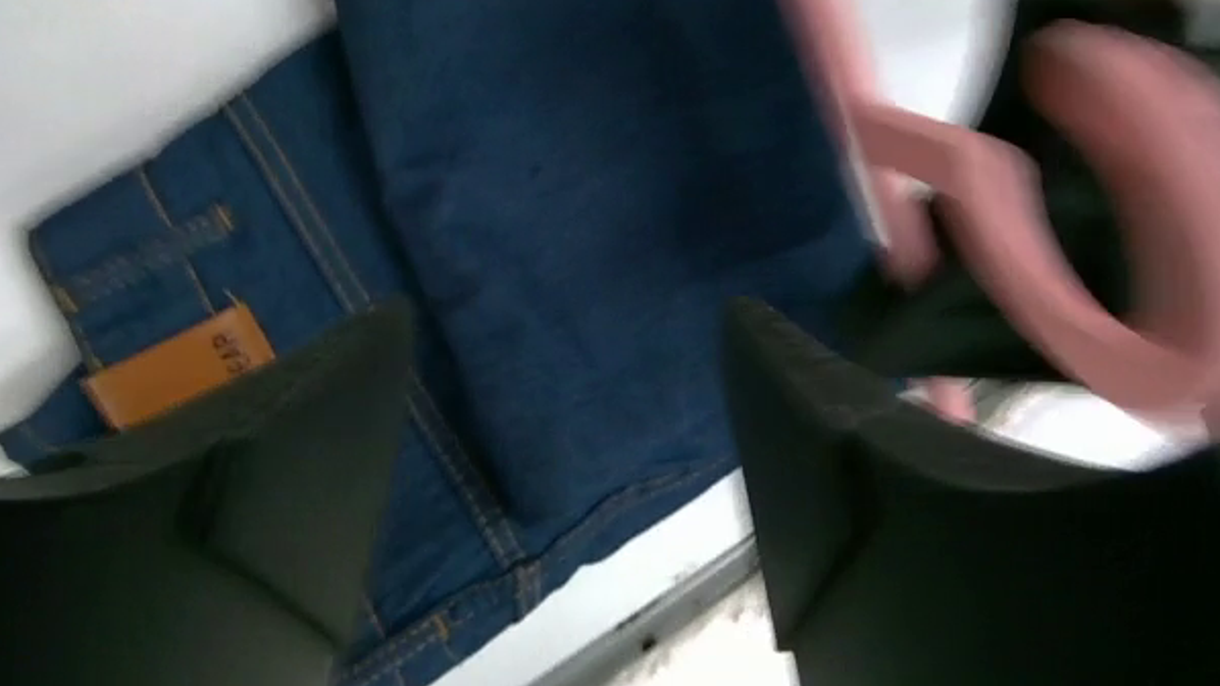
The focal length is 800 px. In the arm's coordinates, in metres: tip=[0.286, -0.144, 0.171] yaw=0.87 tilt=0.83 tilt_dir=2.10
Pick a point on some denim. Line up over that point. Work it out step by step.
Denim: pixel (551, 133)
Spot straight below the gripper: (434, 224)
Offset right in the picture ≈ 0.044 m
Offset up in the picture ≈ 0.032 m
Picture right, in the arm's axes = (cos(yaw), sin(yaw)) = (cos(0.87), sin(0.87)) = (0.645, 0.764)
Picture up, in the arm's axes = (-sin(yaw), cos(yaw)) = (-0.764, 0.645)
Move = offset right × picture right + offset up × picture up = 0.044 × (0.645, 0.764) + 0.032 × (-0.764, 0.645) = (0.004, 0.054) m
Goal = tip + move = (0.286, -0.144) + (0.004, 0.054) = (0.290, -0.090) m
Distance to move = √(0.004² + 0.054²) = 0.054 m
Lined up to begin with (within 0.02 m)? 0.054 ≥ 0.02, so no
